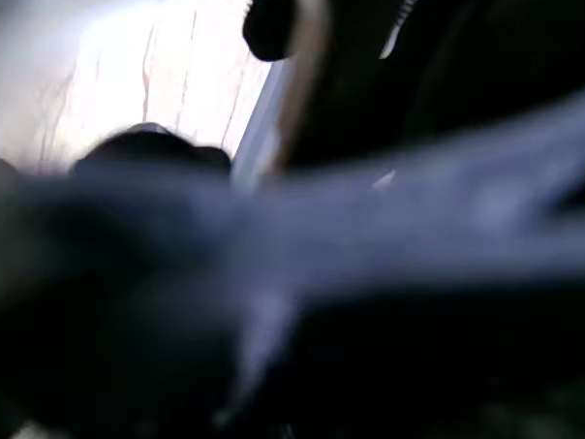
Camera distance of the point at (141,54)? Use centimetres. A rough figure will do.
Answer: It's 26 cm away.
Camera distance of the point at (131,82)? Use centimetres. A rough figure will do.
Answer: It's 26 cm away.
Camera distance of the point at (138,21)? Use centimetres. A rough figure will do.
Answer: It's 25 cm away.
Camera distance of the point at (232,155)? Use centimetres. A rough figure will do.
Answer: It's 44 cm away.
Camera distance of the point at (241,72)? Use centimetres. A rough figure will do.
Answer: It's 39 cm away.
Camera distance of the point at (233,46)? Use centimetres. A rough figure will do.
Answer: It's 37 cm away.
